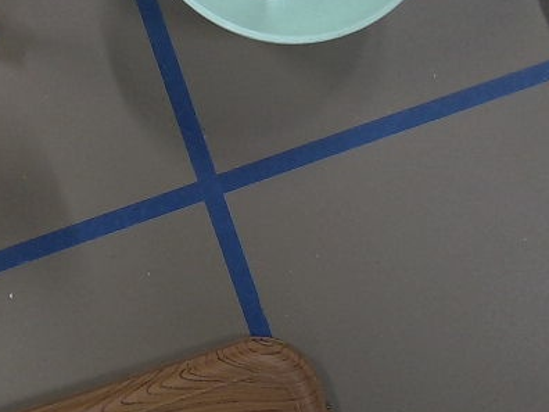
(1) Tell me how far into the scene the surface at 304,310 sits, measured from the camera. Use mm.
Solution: 327 mm
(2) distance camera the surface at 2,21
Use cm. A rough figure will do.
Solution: 31 cm
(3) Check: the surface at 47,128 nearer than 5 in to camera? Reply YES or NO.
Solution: NO
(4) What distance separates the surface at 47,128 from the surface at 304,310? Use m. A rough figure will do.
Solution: 0.16 m
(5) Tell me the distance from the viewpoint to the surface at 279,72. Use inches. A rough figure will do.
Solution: 13 in
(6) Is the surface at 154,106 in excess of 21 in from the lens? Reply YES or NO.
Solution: NO
